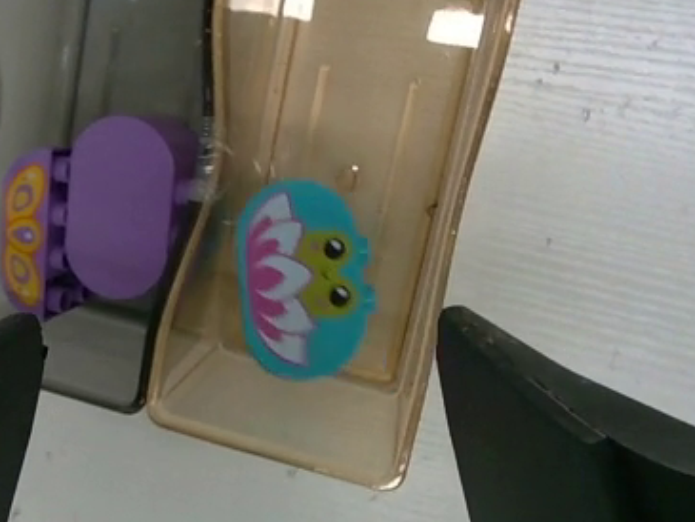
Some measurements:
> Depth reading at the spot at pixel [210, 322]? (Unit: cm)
I'd say 27.4 centimeters.
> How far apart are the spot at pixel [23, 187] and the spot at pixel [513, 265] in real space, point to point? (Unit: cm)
Around 17.3 centimeters, point to point.
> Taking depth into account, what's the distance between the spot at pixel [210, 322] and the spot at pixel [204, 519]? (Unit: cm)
They're about 8.8 centimeters apart.
